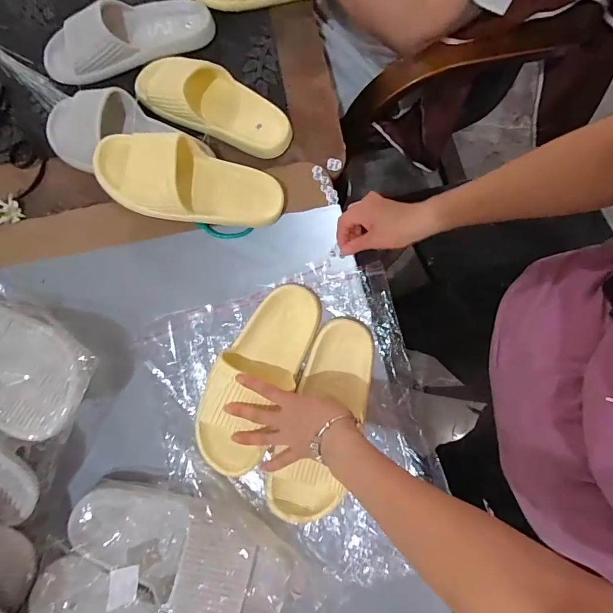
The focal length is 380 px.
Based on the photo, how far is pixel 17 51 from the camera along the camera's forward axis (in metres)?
0.620

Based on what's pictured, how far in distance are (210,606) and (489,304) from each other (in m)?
0.695

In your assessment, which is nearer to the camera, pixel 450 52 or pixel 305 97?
pixel 305 97

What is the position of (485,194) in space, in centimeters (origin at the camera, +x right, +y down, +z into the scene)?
(18.2, -11.4, 39.4)

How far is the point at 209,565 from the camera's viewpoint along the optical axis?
0.412 m

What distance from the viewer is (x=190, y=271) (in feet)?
1.807

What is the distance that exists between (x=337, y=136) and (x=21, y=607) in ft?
2.471

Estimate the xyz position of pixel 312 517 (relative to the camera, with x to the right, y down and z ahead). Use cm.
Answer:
(0.6, 26.0, 47.1)

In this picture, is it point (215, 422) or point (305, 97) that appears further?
point (305, 97)

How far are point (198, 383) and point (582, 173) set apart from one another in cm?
47.4

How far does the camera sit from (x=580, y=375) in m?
0.322

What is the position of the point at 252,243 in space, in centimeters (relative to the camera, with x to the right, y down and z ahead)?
(-8.0, -9.2, 55.6)

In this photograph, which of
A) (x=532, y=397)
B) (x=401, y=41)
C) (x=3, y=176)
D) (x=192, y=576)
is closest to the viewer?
(x=532, y=397)

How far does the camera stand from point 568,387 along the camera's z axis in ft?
1.080

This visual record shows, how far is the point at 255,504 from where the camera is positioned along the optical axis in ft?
1.598

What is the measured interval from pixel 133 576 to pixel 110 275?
1.231 feet

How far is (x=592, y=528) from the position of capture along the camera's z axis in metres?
0.327

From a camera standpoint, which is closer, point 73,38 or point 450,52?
point 73,38

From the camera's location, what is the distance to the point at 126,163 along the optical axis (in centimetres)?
49.1

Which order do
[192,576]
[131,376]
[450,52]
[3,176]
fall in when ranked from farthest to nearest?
1. [450,52]
2. [3,176]
3. [131,376]
4. [192,576]

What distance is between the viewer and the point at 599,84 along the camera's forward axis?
32.70 inches

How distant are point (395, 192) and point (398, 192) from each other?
1.1cm

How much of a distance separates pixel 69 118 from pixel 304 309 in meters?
0.464
